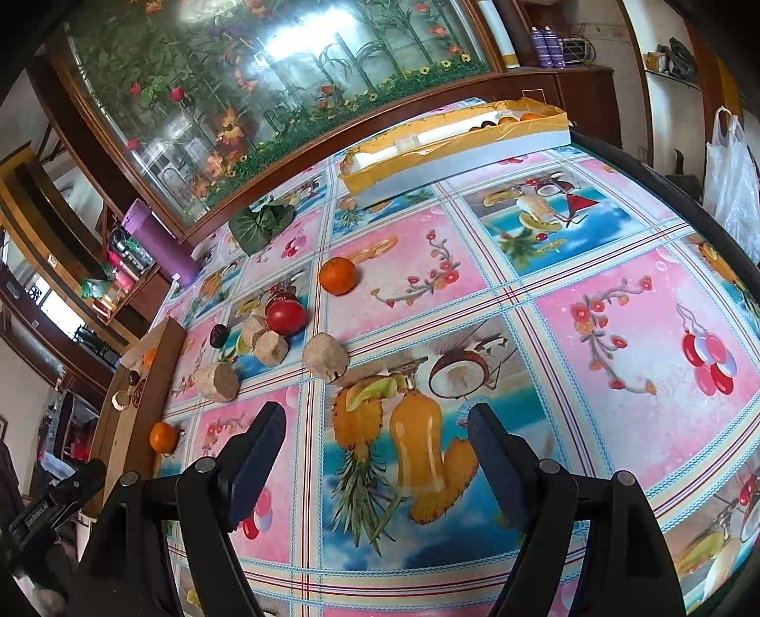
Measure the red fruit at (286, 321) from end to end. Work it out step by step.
Actual size ≈ 3.0 cm
Edge pixels: (286, 299), (286, 335)
Size in the image = 335 - 299 = 36 px
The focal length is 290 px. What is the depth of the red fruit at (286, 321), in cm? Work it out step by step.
Distance = focal length · actual size / size in the image = 290 · 3.0 / 36 = 24.2 cm
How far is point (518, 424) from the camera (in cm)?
12.2
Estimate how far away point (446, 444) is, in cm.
13.3
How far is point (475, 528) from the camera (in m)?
0.100
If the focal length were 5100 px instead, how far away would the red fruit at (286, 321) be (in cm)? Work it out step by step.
Distance = focal length · actual size / size in the image = 5100 · 3.0 / 36 = 425.0 cm
